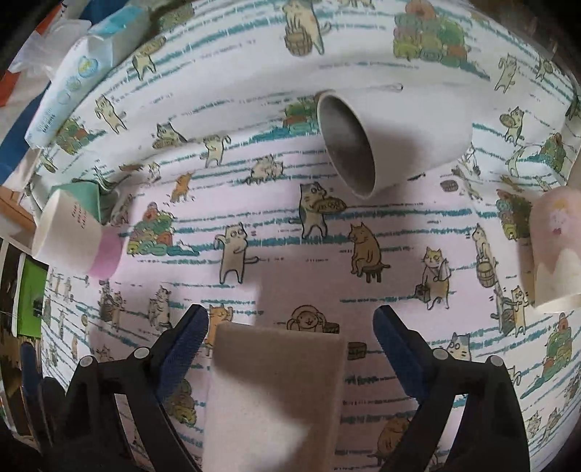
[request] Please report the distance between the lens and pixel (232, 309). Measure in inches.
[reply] 6.2 in
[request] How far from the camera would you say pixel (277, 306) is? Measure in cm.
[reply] 15.3 cm
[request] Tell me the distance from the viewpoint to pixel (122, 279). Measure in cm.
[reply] 19.4 cm
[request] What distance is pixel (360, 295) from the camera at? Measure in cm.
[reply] 14.4 cm
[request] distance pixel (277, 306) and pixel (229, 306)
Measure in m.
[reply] 0.038 m
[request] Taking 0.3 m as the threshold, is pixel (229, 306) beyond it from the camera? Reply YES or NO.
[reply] NO
